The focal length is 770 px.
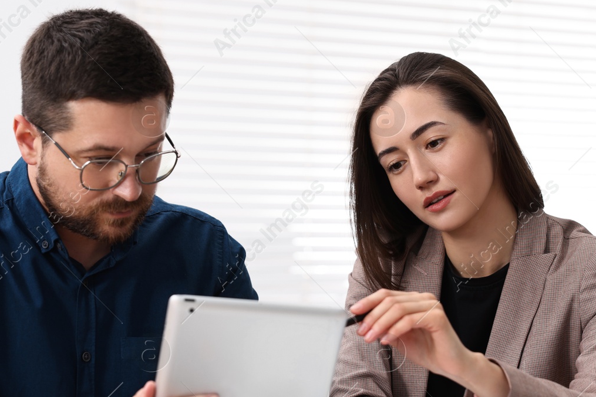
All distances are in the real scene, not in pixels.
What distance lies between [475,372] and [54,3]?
7.58 ft

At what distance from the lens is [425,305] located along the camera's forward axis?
1136 mm

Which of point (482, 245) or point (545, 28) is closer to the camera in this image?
point (482, 245)

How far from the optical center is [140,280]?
152 centimetres

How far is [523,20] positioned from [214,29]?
1.51 m

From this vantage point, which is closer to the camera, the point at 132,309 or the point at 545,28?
the point at 132,309

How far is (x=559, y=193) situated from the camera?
3.67 m

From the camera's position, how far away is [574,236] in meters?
1.62

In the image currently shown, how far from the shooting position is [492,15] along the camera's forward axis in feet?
11.8

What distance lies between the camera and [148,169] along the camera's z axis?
1.36 meters

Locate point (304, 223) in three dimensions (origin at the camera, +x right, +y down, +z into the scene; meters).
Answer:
(0.03, 0.10, 3.20)

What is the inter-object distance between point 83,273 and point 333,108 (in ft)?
6.45

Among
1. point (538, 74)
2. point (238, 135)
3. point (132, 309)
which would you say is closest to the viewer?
point (132, 309)

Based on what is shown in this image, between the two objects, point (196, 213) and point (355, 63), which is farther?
point (355, 63)

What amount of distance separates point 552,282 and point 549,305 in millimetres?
48

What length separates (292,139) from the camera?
3.19 metres

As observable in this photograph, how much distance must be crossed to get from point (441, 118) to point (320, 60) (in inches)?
65.8

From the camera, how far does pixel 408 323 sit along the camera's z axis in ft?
3.64

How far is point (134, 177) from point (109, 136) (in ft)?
0.27

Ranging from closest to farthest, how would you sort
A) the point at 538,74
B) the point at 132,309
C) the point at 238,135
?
the point at 132,309 → the point at 238,135 → the point at 538,74

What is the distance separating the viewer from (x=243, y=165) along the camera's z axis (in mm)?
3106

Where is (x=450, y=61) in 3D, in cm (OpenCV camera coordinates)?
(34, -30, 173)

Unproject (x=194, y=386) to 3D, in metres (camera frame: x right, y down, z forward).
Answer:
(-0.14, 0.25, 0.99)
